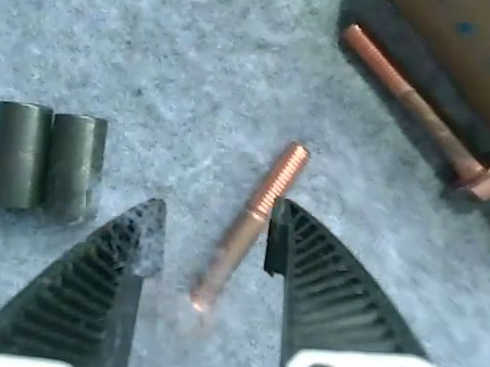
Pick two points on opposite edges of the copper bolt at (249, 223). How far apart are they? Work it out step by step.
Physical size: about 6.6 cm
Endpoints: (193, 305), (304, 145)
Apparent size = sqrt((304 - 193)^2 + (305 - 145)^2) = 195 px
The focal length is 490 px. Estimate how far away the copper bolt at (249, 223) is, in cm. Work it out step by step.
Depth = focal length * physical size / apparent size = 490 * 6.6 / 195 = 16.6 cm
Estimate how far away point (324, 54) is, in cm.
18.0
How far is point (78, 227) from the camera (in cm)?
17.3
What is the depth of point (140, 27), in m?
0.177
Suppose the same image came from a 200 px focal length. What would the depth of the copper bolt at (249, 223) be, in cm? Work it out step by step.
Depth = focal length * physical size / apparent size = 200 * 6.6 / 195 = 6.8 cm
